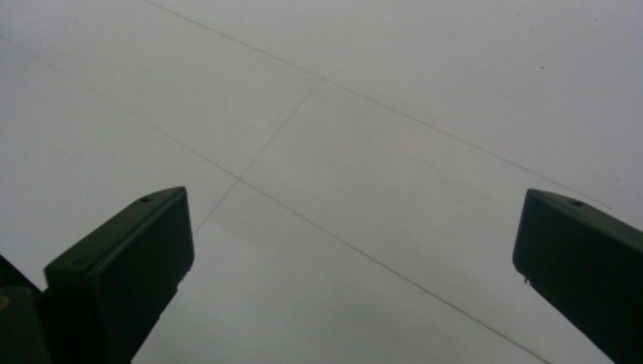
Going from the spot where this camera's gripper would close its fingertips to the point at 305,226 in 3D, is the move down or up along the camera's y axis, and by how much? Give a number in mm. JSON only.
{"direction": "down", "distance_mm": 19}

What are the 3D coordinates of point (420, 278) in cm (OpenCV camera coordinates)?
(5.2, 5.0, 17.0)

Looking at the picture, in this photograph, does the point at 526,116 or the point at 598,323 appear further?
the point at 526,116

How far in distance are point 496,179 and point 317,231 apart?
0.356 feet

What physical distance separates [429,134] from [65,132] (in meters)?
0.243

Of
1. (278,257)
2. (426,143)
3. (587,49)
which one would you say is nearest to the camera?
(278,257)

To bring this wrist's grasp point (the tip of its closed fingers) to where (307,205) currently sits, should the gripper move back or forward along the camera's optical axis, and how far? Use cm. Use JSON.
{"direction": "forward", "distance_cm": 7.9}

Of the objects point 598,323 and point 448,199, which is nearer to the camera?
point 598,323

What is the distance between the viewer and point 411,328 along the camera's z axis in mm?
161

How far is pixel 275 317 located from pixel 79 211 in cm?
13.6

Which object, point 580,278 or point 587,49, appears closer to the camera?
point 580,278

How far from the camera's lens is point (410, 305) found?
16.5 centimetres

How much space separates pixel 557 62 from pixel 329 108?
0.530 feet

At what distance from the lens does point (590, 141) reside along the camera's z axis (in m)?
0.199

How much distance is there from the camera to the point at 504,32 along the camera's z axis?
0.794 ft

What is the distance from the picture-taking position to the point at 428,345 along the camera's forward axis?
0.157 metres

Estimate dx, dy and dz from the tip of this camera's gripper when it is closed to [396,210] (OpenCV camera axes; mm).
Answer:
(34, 10, 75)

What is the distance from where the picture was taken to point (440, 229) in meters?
0.181

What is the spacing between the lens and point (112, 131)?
22.2cm

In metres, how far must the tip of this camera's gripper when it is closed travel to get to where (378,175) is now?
0.089

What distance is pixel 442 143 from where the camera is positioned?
8.03 inches

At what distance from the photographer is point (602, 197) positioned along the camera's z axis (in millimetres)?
183

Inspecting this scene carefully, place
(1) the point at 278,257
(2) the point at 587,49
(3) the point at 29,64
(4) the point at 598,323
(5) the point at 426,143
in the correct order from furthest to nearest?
(3) the point at 29,64 > (2) the point at 587,49 > (5) the point at 426,143 > (1) the point at 278,257 > (4) the point at 598,323

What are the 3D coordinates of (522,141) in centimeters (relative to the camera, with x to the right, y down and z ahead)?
(12.4, -2.4, 20.1)

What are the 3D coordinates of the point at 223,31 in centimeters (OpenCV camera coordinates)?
(-7.7, -11.9, 25.9)

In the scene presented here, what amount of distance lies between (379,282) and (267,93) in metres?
0.144

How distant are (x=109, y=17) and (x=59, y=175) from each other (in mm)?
148
